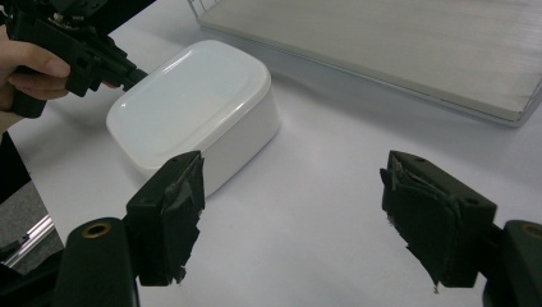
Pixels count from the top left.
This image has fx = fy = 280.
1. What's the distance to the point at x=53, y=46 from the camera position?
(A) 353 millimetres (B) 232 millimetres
B
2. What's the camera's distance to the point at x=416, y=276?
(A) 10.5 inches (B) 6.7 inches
B
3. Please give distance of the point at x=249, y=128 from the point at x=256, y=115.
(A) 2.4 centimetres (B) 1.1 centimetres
B
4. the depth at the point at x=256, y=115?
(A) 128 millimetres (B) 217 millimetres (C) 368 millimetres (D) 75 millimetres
B
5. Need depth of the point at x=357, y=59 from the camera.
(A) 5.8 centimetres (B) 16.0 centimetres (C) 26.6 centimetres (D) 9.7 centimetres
C
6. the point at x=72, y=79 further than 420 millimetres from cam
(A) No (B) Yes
A
